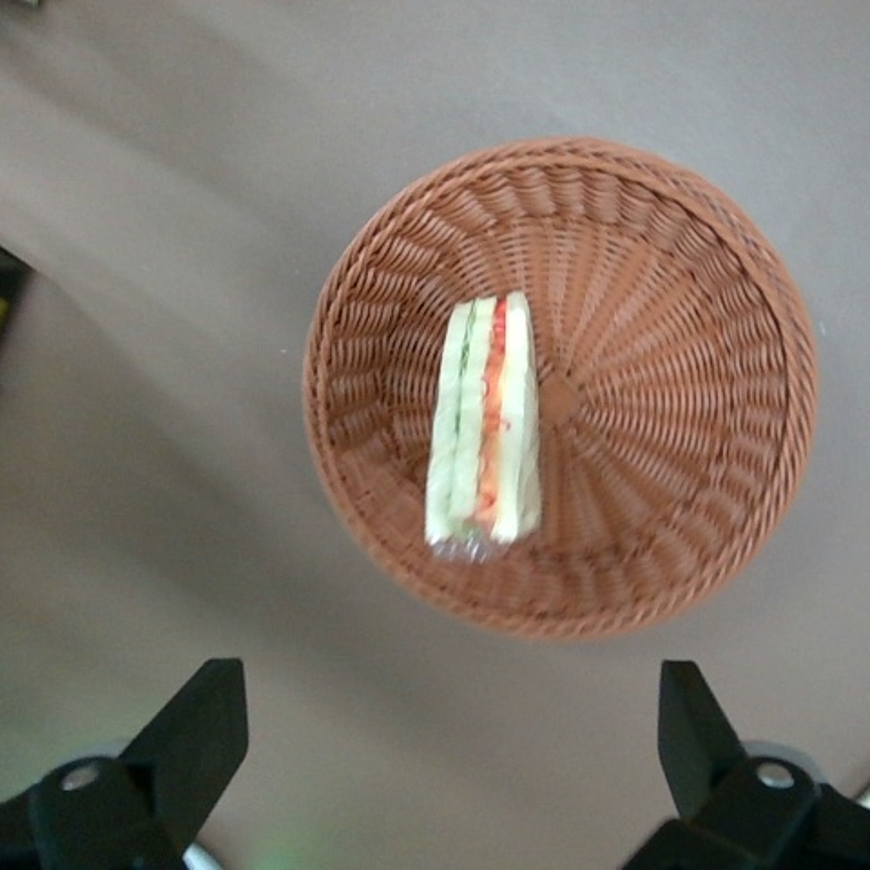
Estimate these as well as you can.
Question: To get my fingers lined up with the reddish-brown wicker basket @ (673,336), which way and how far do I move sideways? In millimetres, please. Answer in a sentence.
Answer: I need to move sideways to line up with the reddish-brown wicker basket, and the move is 112 millimetres to the right.

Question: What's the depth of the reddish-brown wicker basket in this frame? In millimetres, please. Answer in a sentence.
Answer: The reddish-brown wicker basket has a depth from the camera of 425 millimetres.

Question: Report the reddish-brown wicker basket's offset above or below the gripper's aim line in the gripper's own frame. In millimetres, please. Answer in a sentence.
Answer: Viewed through the wrist-mounted camera, the reddish-brown wicker basket is displaced vertically from the gripper's boresight by 73 millimetres up.

